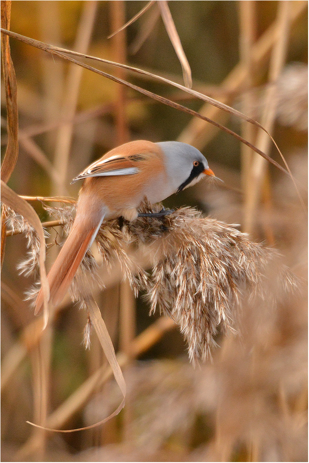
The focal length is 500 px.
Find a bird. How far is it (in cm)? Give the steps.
Position in the image: (122, 197)
Edge pixels: (34, 310), (182, 142)
Span in pixels = sqrt((182 - 34)^2 + (310 - 142)^2) = 224 px
Actual span: about 15.4 cm
Depth = focal length * actual span / span in pixels = 500 * 15.4 / 224 = 34.4 cm
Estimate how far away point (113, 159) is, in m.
0.34
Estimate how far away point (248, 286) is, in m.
0.28
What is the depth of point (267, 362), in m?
0.24
